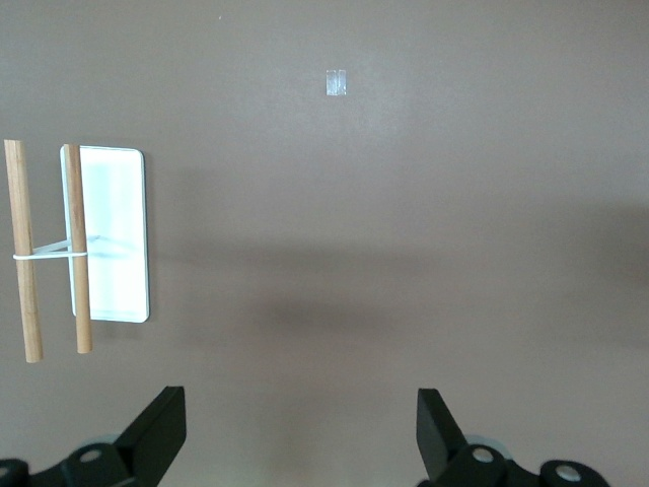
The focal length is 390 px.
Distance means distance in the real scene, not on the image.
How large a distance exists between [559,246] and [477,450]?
1.664 ft

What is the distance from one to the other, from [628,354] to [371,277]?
0.388 m

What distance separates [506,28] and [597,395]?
1.726 ft

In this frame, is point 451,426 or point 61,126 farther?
point 61,126

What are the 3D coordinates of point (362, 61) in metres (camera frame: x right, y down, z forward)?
(0.043, -0.232, 0.487)

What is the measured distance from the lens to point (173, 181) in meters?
0.523

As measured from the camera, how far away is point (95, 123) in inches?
20.06

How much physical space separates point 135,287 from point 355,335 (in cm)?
31.8

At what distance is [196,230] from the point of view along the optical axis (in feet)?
1.759

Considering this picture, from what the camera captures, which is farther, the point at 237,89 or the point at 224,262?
the point at 224,262

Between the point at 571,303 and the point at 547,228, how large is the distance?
0.116 metres

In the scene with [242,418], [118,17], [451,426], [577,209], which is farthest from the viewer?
[242,418]

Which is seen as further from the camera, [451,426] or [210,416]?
[210,416]

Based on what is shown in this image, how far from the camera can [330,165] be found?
51.4cm

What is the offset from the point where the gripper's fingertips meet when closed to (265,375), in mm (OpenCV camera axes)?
(-82, 127, 415)

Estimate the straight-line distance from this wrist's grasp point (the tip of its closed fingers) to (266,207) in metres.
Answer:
0.388

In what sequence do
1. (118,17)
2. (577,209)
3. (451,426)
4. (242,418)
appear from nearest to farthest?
(451,426) < (118,17) < (577,209) < (242,418)

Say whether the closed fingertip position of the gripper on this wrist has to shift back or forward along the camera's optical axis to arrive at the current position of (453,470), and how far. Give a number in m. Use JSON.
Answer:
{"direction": "back", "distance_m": 0.066}

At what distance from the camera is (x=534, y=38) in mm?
477

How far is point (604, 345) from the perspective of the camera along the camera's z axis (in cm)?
55.8

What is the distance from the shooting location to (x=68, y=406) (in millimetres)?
597

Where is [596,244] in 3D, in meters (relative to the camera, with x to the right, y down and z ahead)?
(0.365, -0.005, 0.528)

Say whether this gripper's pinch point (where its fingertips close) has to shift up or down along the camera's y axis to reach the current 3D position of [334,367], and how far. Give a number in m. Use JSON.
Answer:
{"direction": "down", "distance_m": 0.113}

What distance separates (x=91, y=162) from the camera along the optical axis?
0.516m

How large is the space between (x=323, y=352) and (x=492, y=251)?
275mm

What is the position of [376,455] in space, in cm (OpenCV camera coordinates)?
(7.6, 32.0, 60.3)

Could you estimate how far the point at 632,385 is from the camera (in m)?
0.570
